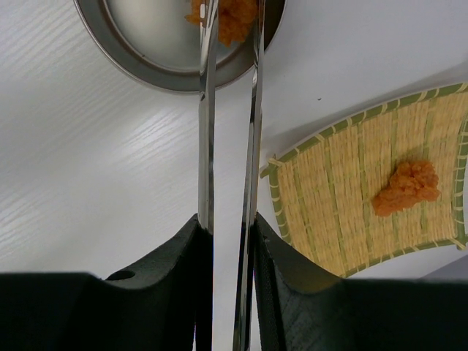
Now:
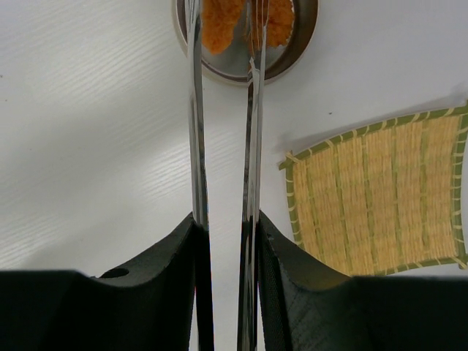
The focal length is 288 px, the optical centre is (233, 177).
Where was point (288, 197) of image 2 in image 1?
[274, 202]
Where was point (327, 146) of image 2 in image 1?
[317, 141]
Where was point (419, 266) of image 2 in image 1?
[415, 250]
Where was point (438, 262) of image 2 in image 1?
[435, 245]
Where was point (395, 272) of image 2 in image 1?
[391, 258]
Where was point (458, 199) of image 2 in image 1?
[461, 181]
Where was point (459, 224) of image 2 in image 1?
[460, 206]
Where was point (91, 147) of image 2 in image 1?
[22, 171]
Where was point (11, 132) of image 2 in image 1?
out of view
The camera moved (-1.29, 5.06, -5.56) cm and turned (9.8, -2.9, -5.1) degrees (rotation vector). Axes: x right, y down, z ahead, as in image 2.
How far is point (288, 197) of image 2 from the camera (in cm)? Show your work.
Same point in image 1: (274, 202)
Lens distortion: small
Corrected for the turn = (274, 202) rotated by (-9.8, 2.9, 5.1) degrees = (286, 258)
Disparity in y = 258 − 197 = 61 px
Pixels from centre = 258 − 177 = 81 px
Depth = (focal length × move down − pixels from centre × move ahead) ÷ disparity = (288 × 5.06 − 81 × (-5.56)) ÷ 61 = (1457.28 − (-450.36)) ÷ 61 = 1907.64 ÷ 61 = 31.3 cm
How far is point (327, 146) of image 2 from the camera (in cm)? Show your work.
Same point in image 1: (317, 141)
Lens distortion: small
Corrected for the turn = (317, 141) rotated by (-9.8, 2.9, 5.1) degrees = (333, 199)
Disparity in y = 199 − 146 = 53 px
Pixels from centre = 199 − 177 = 22 px
Depth = (focal length × move down − pixels from centre × move ahead) ÷ disparity = (288 × 5.06 − 22 × (-5.56)) ÷ 53 = (1457.28 − (-122.32)) ÷ 53 = 1579.6 ÷ 53 = 29.8 cm
